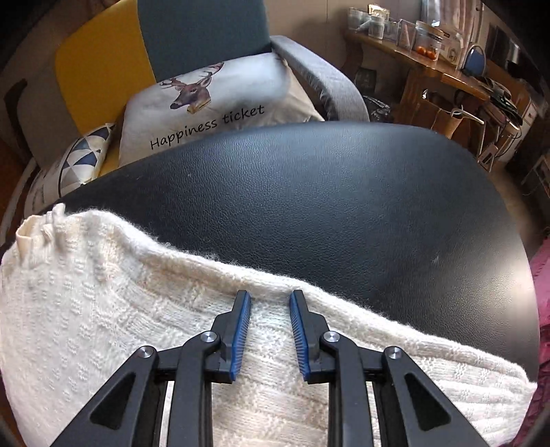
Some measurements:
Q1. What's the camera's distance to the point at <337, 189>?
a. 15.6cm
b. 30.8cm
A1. a

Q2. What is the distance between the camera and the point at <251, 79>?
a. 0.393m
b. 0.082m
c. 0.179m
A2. a

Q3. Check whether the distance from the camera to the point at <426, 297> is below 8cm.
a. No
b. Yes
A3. a

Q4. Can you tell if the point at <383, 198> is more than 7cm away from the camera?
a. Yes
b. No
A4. a

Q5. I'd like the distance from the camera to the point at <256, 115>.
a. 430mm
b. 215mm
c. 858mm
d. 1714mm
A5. a

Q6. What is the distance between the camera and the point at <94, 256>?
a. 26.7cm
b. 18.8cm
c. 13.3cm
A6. c

